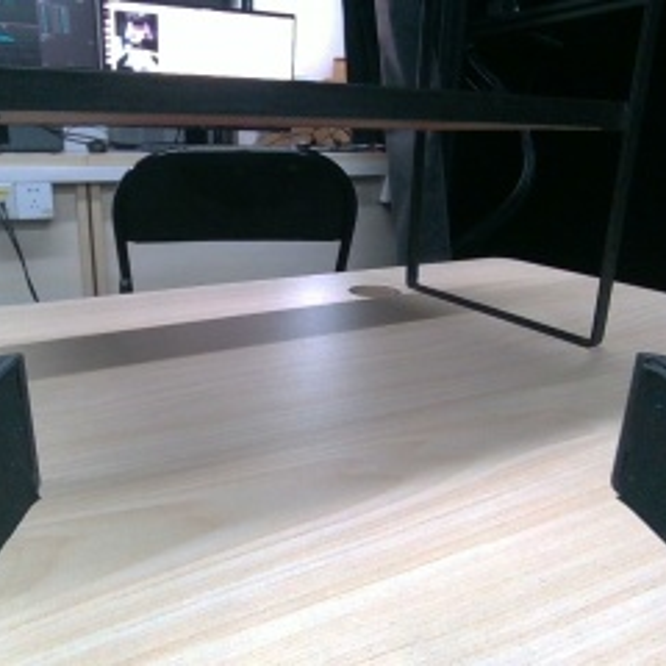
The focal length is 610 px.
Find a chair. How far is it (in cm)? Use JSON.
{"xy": [231, 203], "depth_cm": 103.4}
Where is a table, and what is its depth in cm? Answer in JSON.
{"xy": [342, 459], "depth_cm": 26.6}
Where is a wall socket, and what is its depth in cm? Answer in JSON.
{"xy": [18, 203], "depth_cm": 146.0}
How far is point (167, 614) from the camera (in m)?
0.178
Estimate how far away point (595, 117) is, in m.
0.341
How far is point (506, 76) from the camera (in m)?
1.531
